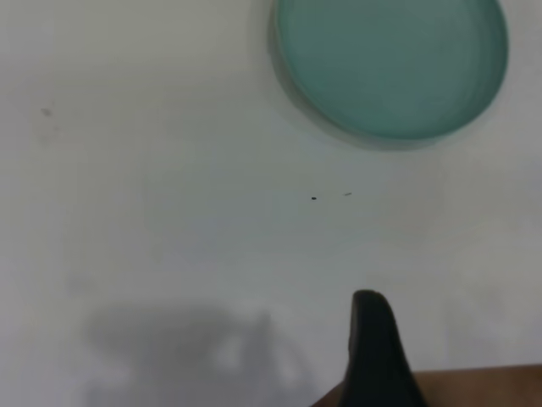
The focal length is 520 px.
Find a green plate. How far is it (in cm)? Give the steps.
Position in the image: (407, 69)
Edge pixels: (289, 69), (505, 69)
Apparent span = 505 - 289 = 216 px
True span ≈ 18.1 cm
Distance = focal length × true span / apparent span = 520 × 18.1 / 216 = 43.6 cm
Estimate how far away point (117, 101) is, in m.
0.400
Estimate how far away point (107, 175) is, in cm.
38.8
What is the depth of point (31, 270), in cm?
36.7
